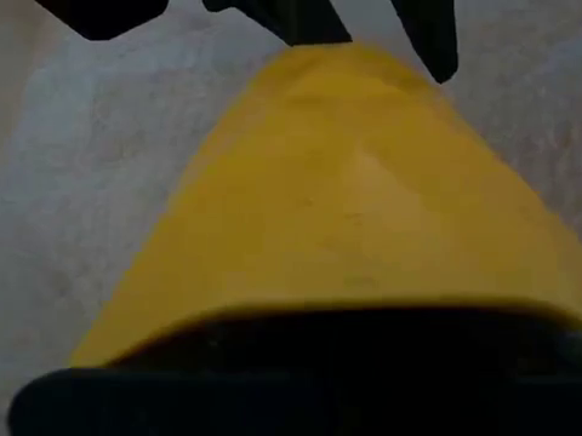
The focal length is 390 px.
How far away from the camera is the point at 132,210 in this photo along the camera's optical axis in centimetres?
18.0

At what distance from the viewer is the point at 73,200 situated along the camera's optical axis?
0.19 m

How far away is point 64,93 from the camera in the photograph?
247mm

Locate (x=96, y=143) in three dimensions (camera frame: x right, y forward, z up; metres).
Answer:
(-0.104, 0.213, 0.040)

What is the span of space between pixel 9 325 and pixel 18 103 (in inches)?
6.26

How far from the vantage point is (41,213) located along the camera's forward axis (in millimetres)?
184

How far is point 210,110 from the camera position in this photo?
22.3 centimetres

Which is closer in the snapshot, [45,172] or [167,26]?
[45,172]

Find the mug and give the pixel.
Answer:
[340,207]

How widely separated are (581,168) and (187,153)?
7.22 inches

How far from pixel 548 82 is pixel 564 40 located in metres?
0.05

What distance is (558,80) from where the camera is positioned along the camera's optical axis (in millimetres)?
205

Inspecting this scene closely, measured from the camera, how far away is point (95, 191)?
0.19m

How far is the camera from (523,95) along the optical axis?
20.1 cm

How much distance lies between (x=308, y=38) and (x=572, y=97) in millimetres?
164

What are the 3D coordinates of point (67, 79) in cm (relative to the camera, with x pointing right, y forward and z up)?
(-14.5, 25.8, 9.0)

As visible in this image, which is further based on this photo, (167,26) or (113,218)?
(167,26)
